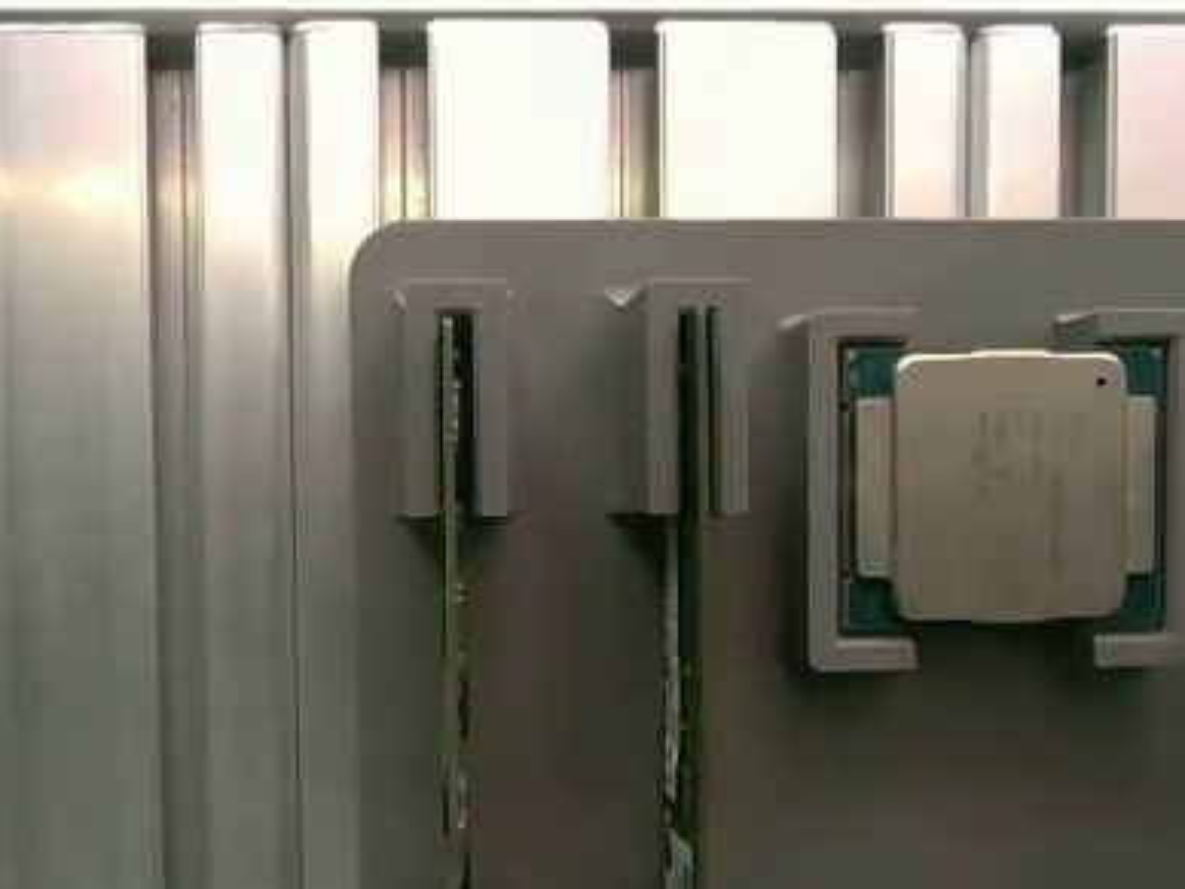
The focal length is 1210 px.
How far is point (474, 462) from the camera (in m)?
0.181
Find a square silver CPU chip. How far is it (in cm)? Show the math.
Pixel: (1006, 435)
Edge pixels: (1007, 622), (1011, 353)
Size in the image = sqrt((1011 - 1007)^2 + (622 - 353)^2) = 269 px
Real size ≈ 4.3 cm
Depth = focal length * real size / size in the image = 1210 * 4.3 / 269 = 19.3 cm
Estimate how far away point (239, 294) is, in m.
0.209
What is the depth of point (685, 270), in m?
0.203
